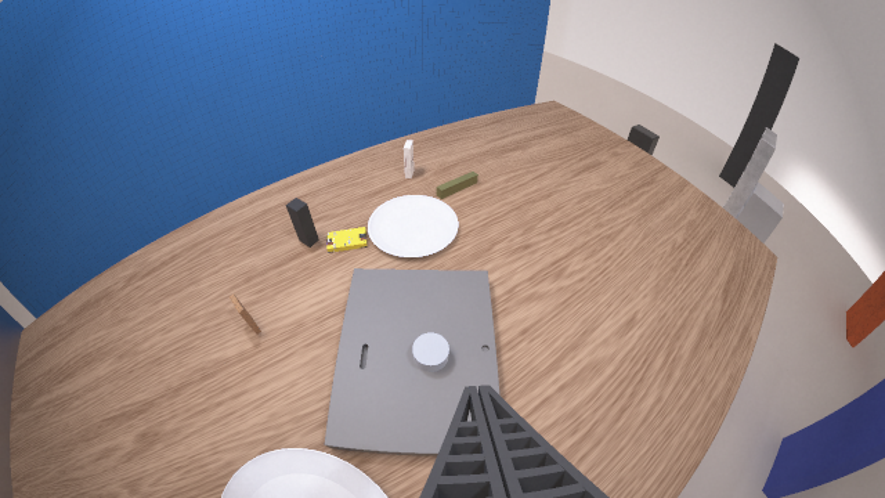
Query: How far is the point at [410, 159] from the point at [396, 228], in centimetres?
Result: 13
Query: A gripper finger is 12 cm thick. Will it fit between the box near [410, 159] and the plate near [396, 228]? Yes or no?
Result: no
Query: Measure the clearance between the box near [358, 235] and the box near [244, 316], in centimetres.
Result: 14
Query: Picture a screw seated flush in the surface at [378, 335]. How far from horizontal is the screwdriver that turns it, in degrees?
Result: 90
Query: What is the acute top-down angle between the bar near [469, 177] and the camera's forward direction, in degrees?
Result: 51
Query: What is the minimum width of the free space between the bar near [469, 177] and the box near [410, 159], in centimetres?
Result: 6
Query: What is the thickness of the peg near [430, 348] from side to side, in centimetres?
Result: 4
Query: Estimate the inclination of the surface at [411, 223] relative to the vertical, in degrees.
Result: 90
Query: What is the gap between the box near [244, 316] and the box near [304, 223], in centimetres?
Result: 13
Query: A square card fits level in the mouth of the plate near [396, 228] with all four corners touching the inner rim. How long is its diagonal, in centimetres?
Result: 12
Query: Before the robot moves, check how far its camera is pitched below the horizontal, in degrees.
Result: 48
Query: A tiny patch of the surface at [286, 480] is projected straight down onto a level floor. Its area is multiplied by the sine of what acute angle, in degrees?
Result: 88
